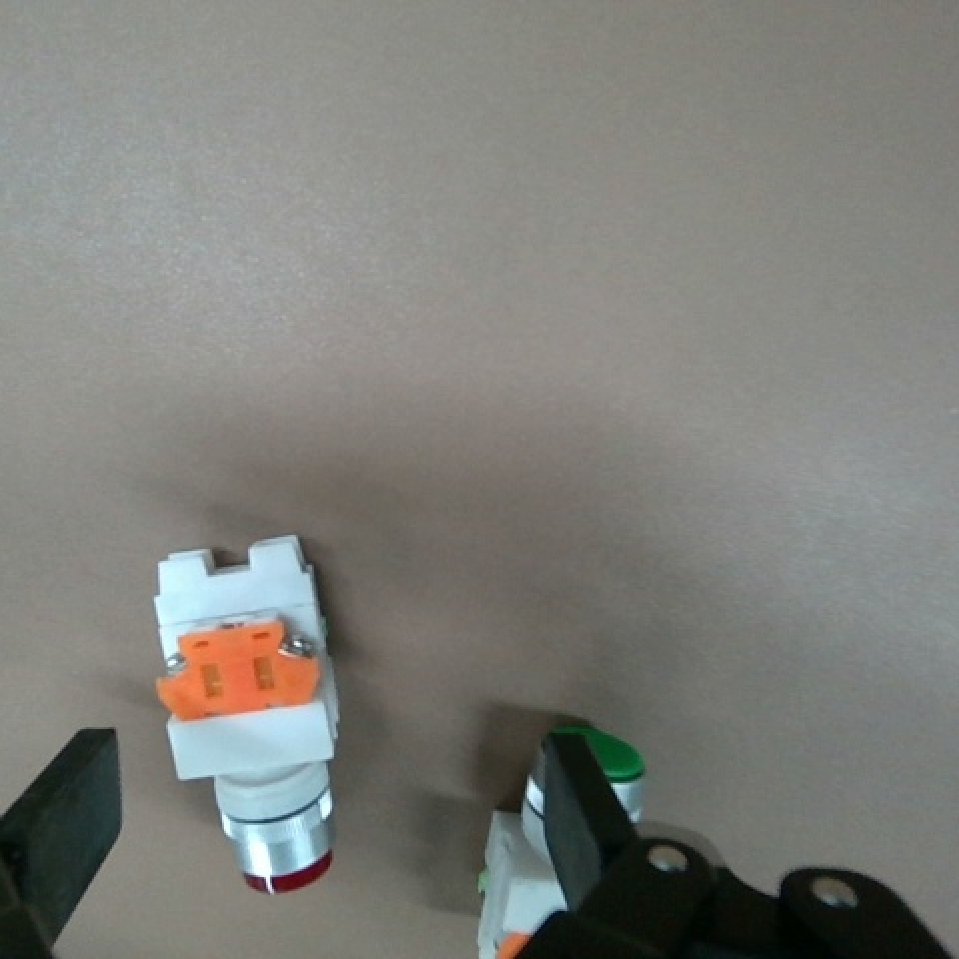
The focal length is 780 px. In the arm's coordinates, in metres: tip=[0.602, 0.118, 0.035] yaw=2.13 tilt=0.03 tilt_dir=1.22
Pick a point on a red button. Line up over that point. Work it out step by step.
Red button: at (248, 708)
Going straight down, the gripper lands at: (334, 751)
Offset right in the image ≈ -0.019 m
Offset up in the image ≈ 0.011 m
Image right, in the arm's axes = (cos(yaw), sin(yaw)) = (cos(2.13), sin(2.13)) = (-0.531, 0.848)
Image up, in the arm's axes = (-sin(yaw), cos(yaw)) = (-0.848, -0.531)
Move = offset right × image right + offset up × image up = -0.019 × (-0.531, 0.848) + 0.011 × (-0.848, -0.531) = (0.001, -0.022) m
Goal = tip + move = (0.602, 0.118) + (0.001, -0.022) = (0.603, 0.096) m
Length of the move = √(0.001² + (-0.022)²) = 0.022 m
Lined up before moving (within 0.02 m)? 0.022 ≥ 0.02, so no
